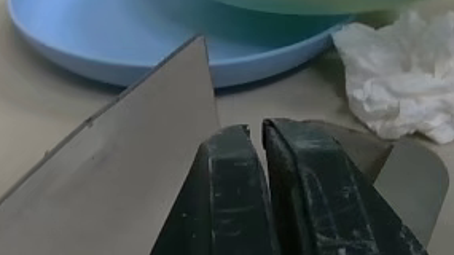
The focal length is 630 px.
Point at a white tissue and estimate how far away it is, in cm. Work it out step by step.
Location: (416, 78)
Opposite edges: (401, 15), (432, 139)
Apparent size = sqrt((432 - 401)**2 + (139 - 15)**2) = 128 px
True size ~ 5.2 cm
Distance from the camera = focal length * true size / apparent size = 630 * 5.2 / 128 = 25.6 cm
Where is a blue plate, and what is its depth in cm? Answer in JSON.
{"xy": [97, 7], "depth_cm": 34.4}
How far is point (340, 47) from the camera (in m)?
0.261
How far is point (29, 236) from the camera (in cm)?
15.0
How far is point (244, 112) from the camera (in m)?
0.260
